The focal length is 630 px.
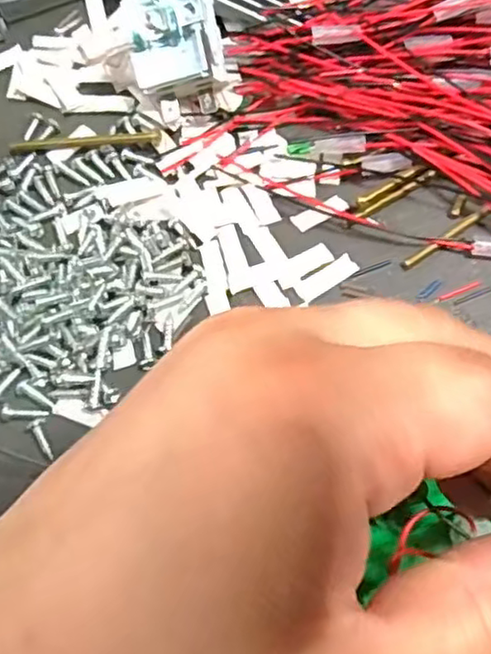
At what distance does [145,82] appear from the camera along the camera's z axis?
0.747 ft

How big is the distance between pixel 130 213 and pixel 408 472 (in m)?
0.159

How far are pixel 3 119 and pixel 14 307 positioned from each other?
8.2 cm

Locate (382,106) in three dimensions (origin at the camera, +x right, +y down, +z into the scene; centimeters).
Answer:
(5.0, -8.1, 22.3)

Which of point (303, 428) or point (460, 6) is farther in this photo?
point (460, 6)

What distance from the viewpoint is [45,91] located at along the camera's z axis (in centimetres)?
25.1

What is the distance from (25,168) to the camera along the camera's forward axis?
0.243 m

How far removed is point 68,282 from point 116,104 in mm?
77

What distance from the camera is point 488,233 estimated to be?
0.726 ft

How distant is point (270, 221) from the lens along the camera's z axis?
0.229m

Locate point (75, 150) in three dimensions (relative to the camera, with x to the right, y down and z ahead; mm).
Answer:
(-65, -68, 243)

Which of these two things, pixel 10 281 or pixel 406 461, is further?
pixel 10 281

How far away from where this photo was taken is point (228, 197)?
0.232m

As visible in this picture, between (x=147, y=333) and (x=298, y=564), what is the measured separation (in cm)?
13.3

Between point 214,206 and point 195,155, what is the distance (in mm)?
22

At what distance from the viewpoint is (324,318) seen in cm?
12.1

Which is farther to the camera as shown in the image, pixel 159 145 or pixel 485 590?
pixel 159 145

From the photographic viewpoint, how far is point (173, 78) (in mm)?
229

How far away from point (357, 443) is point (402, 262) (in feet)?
0.442

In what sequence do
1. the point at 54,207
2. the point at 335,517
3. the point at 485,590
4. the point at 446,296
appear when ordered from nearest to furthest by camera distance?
1. the point at 335,517
2. the point at 485,590
3. the point at 446,296
4. the point at 54,207

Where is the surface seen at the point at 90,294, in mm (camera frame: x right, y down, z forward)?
(-52, -12, 220)

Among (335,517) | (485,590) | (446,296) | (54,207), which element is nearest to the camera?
(335,517)

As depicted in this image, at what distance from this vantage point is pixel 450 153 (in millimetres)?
220
